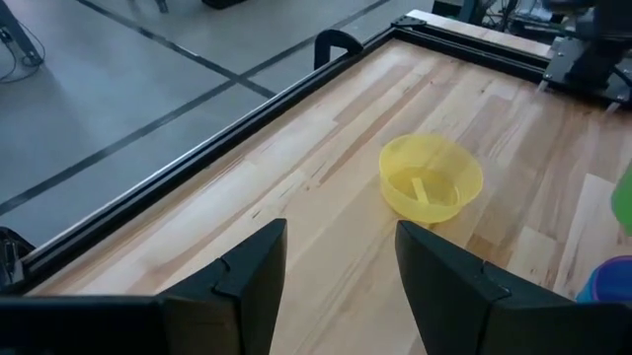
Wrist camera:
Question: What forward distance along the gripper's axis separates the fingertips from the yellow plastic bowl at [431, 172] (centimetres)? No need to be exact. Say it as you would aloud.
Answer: thirty centimetres

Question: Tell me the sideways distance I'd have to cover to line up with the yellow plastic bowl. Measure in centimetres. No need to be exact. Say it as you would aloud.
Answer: right by fourteen centimetres

